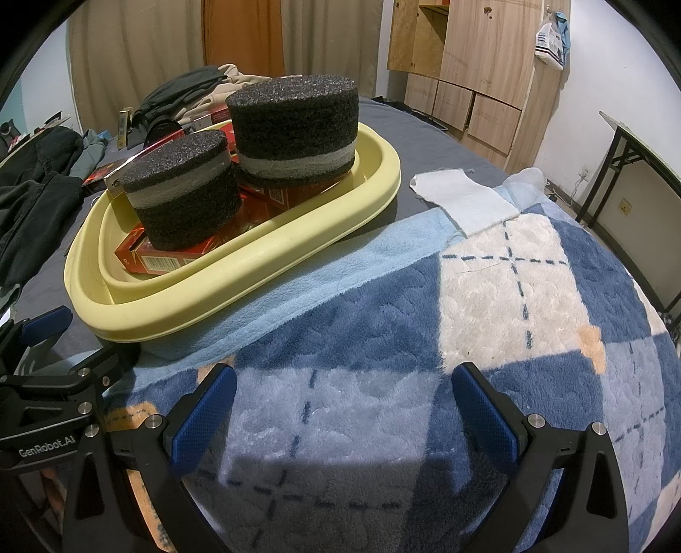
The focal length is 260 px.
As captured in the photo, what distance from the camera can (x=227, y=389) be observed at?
0.09 m

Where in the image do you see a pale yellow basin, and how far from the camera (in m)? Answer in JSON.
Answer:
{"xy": [238, 272], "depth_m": 0.101}

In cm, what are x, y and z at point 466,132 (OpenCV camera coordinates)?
(85.5, -109.9, 144.5)

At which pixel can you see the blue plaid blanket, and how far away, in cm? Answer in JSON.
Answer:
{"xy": [490, 323], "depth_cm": 11.6}

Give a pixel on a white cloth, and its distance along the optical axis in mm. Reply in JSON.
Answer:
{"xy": [464, 200], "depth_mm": 177}

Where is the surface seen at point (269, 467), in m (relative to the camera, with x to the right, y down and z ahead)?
(-0.029, 0.070, 0.082)

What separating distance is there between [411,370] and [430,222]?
0.330ft

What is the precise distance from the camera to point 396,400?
0.10 meters

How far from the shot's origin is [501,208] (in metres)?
0.17

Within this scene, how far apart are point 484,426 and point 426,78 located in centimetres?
228.0

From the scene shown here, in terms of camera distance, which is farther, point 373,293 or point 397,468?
point 373,293

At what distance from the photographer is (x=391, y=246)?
14.7cm

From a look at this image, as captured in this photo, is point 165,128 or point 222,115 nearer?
point 165,128

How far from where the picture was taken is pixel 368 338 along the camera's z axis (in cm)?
11.4

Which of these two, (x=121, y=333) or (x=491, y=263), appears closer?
(x=121, y=333)

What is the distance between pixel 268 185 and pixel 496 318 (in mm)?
135

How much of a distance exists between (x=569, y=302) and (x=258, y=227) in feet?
0.62

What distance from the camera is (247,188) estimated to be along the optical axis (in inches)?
5.65

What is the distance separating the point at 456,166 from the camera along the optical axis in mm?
220

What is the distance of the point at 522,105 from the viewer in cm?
96.2
